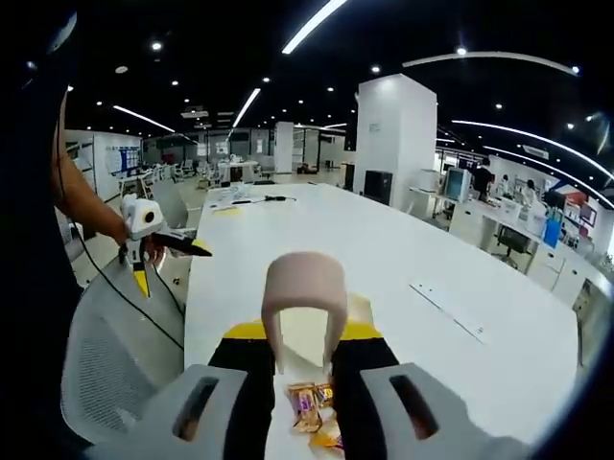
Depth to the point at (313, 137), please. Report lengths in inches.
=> 244.4 inches, roughly.
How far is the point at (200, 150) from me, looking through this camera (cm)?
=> Its depth is about 625.3 centimetres.
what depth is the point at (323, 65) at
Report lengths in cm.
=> That's 266.9 centimetres.
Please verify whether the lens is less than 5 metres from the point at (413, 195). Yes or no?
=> Yes.
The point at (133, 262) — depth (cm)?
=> About 26.2 centimetres.
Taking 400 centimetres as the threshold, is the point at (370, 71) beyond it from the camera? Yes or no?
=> No.
